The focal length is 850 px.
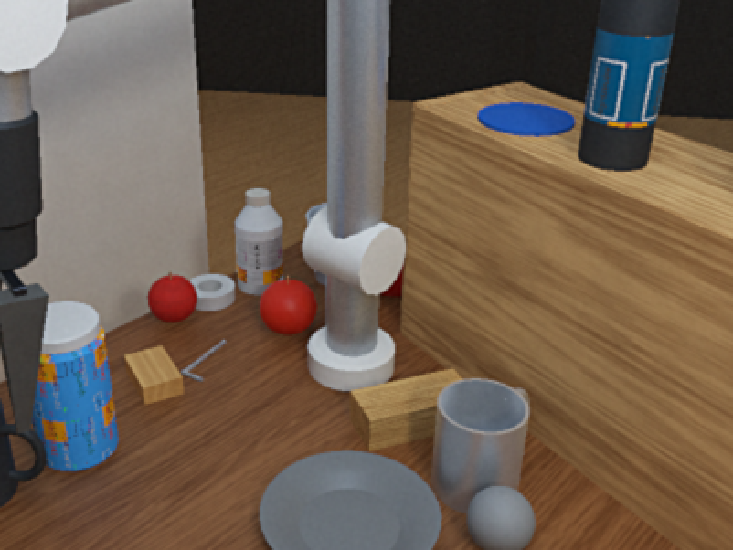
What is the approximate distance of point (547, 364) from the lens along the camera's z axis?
2.731 ft

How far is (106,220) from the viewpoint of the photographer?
1334 mm

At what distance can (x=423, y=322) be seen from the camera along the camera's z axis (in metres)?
0.991

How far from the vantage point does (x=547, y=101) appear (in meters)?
0.921

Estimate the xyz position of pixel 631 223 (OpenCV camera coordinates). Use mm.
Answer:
(214, -42, 704)

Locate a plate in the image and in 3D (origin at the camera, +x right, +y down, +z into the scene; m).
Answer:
(350, 516), at (-0.015, 0.215, 0.762)

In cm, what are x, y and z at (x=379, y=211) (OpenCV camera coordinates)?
(1.3, -6.5, 86.0)

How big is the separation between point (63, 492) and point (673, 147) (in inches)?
25.61

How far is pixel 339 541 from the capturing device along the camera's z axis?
735mm

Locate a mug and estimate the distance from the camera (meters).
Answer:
(478,452), 0.742 meters

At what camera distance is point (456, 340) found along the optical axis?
0.946m

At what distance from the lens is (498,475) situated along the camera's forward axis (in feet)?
2.480

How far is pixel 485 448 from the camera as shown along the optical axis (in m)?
0.739

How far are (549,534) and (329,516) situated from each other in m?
0.193

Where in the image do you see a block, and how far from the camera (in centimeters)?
(399, 410), 84.4 centimeters

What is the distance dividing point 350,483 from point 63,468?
0.273 meters
